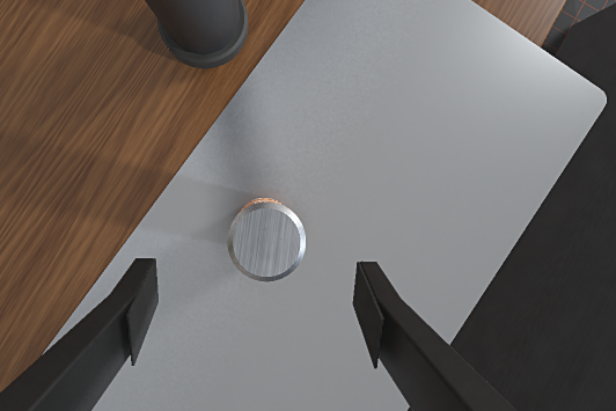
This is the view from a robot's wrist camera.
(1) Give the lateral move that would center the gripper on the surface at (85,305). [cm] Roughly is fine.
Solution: Around 17 cm to the left.
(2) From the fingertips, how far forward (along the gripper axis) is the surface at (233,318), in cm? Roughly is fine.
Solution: Still 19 cm.
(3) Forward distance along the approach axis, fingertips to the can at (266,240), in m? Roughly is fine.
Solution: It's 0.10 m.
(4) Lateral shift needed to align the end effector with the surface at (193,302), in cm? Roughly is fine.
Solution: Probably 6 cm to the left.
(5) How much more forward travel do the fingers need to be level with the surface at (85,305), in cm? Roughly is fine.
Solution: 20 cm forward.
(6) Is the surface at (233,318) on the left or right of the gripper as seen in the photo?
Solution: It's left for the surface at (233,318).
